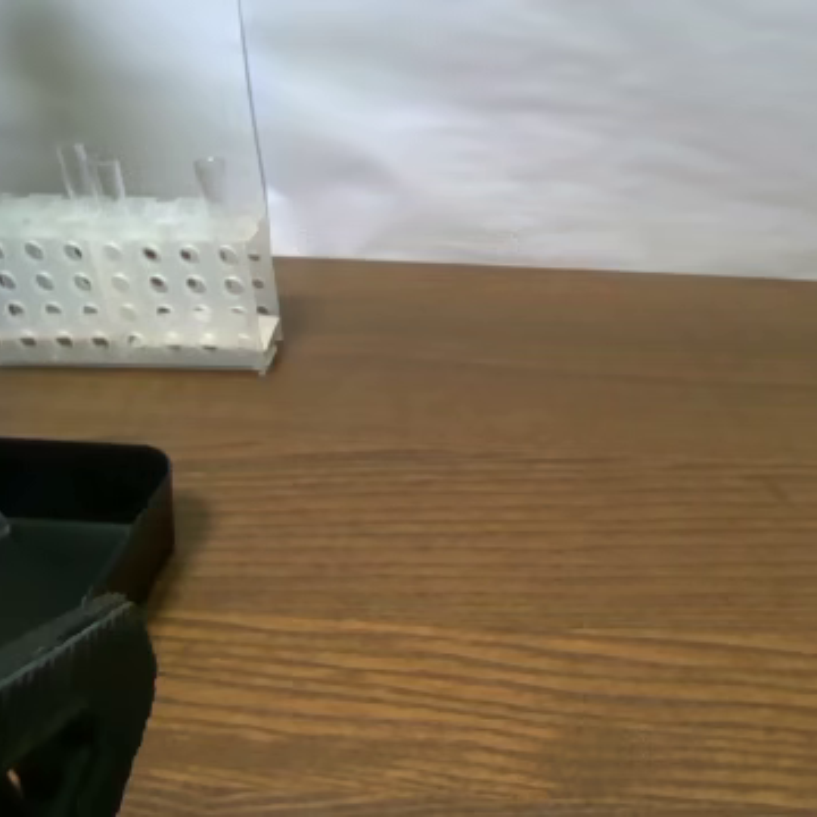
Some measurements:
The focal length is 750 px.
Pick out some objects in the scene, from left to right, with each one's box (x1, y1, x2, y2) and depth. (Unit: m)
clear test tube: [57, 143, 98, 200], 0.583 m
clear test tube: [93, 159, 125, 204], 0.585 m
clear test tube: [193, 157, 227, 213], 0.586 m

